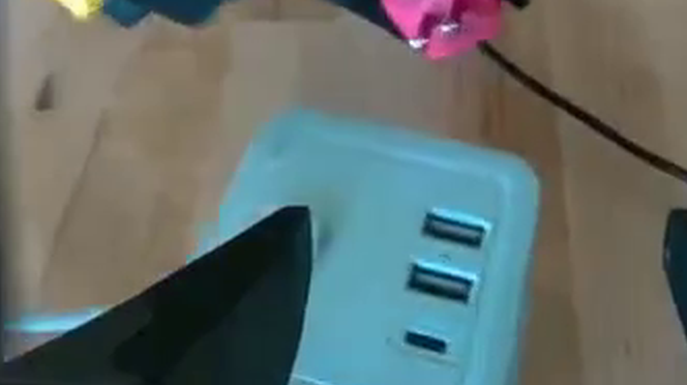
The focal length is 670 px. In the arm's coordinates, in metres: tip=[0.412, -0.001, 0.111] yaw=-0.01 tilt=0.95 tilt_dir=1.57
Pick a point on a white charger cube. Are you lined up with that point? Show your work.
White charger cube: at (385, 284)
Spot straight below the gripper: (475, 302)
Gap right in the image ≈ -0.018 m
Gap up in the image ≈ 0.004 m
Image right, in the arm's axes = (cos(yaw), sin(yaw)) = (cos(-0.01), sin(-0.01)) = (1.000, -0.010)
Image up, in the arm's axes = (-sin(yaw), cos(yaw)) = (0.010, 1.000)
Move = gap right × image right + gap up × image up = -0.018 × (1.000, -0.010) + 0.004 × (0.010, 1.000) = (-0.018, 0.004) m
New position = tip + move = (0.412, -0.001) + (-0.018, 0.004) = (0.394, 0.003) m
Distance to move = √((-0.018)² + 0.004²) = 0.018 m
Lined up (within 0.02 m)? 0.018 < 0.02, so yes
